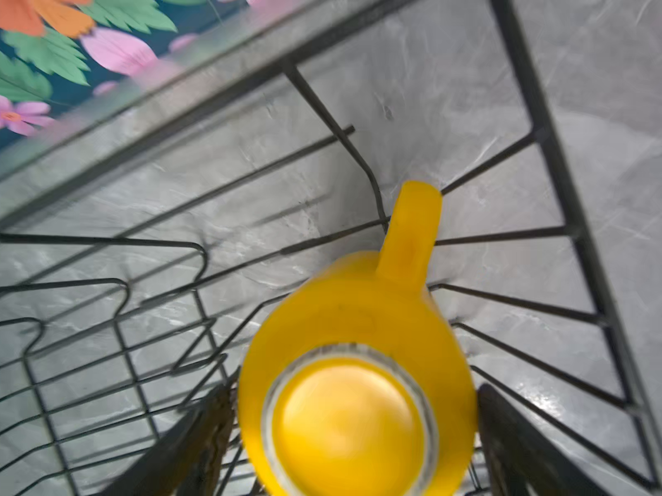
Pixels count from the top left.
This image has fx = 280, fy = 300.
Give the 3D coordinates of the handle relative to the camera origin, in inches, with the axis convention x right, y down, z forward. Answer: (0.9, -0.1, 3.9)
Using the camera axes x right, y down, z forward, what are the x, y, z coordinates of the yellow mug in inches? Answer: (0.1, 1.5, 2.9)
